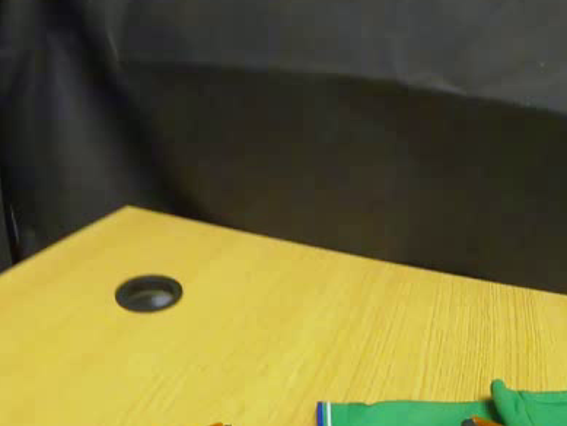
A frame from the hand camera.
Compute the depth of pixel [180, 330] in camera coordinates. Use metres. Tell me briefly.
Pixel [180, 330] sits 0.306 m from the camera.

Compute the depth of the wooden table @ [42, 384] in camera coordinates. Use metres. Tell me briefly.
The wooden table @ [42, 384] sits 0.235 m from the camera.

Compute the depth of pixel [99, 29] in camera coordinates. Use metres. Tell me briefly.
Pixel [99, 29] sits 0.437 m from the camera.

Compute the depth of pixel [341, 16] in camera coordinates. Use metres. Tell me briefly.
Pixel [341, 16] sits 0.355 m from the camera.

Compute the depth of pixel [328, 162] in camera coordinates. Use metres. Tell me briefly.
Pixel [328, 162] sits 0.409 m from the camera.

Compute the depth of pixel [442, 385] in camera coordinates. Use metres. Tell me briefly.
Pixel [442, 385] sits 0.257 m from the camera.

